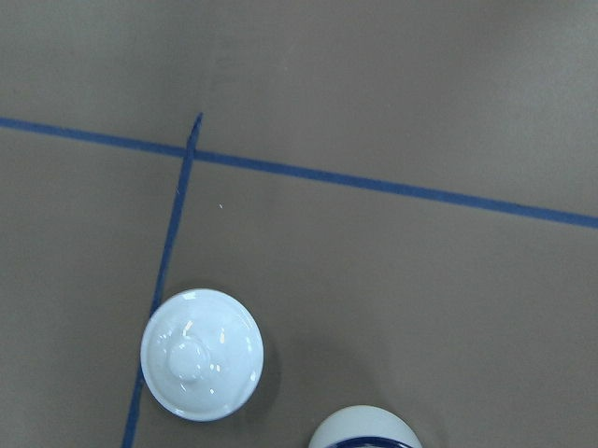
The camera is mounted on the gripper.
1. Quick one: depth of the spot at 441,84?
Approx. 0.397 metres
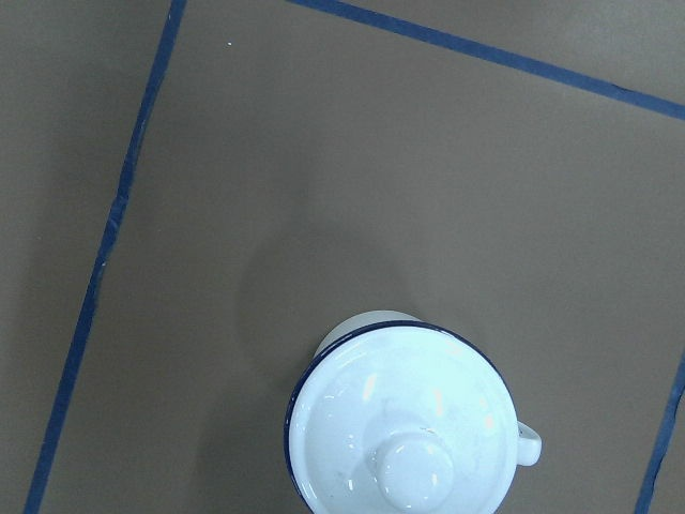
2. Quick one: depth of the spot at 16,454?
Approx. 0.334 metres
